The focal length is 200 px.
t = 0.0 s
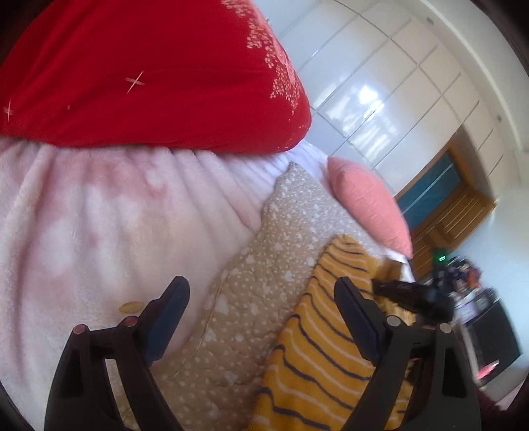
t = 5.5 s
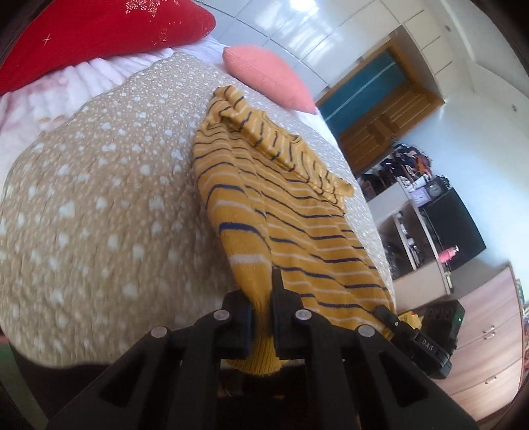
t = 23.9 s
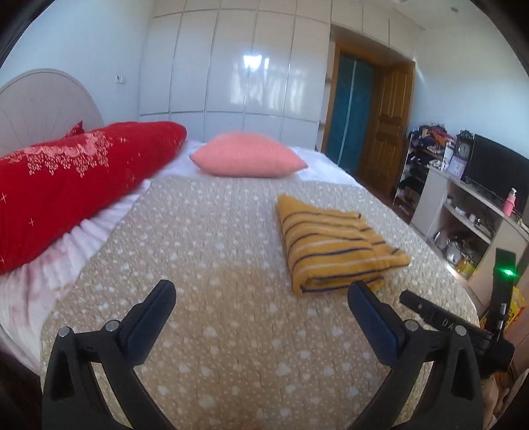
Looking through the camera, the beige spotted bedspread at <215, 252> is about 37 centimeters away.
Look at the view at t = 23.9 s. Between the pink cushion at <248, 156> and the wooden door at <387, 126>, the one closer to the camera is the pink cushion.
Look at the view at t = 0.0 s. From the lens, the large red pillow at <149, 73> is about 12 centimeters away.
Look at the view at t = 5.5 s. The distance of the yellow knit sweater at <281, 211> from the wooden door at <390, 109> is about 345 centimeters.
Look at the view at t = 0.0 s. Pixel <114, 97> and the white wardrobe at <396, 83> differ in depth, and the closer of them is pixel <114, 97>.
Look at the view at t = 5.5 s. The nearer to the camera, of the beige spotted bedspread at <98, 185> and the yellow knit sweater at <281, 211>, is the beige spotted bedspread.
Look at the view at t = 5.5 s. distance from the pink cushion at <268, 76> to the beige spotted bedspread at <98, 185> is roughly 65 centimeters
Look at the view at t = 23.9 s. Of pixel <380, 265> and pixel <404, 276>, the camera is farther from pixel <404, 276>.
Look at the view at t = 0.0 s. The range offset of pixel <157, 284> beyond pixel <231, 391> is 3 centimeters.
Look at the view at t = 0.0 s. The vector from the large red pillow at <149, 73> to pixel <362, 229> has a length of 66 centimeters.
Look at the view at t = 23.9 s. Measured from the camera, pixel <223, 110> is 197 centimeters away.
